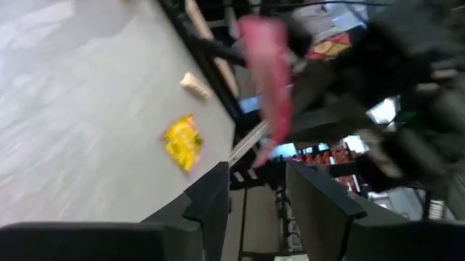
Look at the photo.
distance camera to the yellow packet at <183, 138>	361 mm
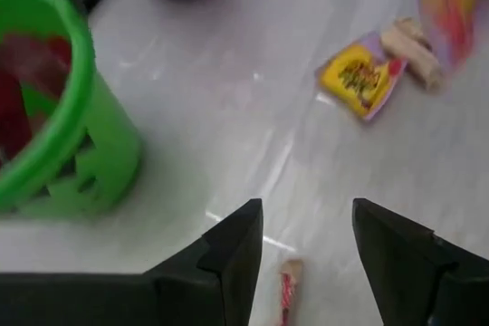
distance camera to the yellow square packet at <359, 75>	291 mm
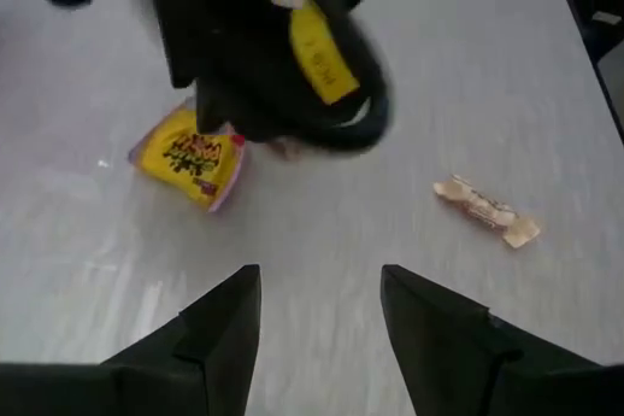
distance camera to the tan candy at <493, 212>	296 mm
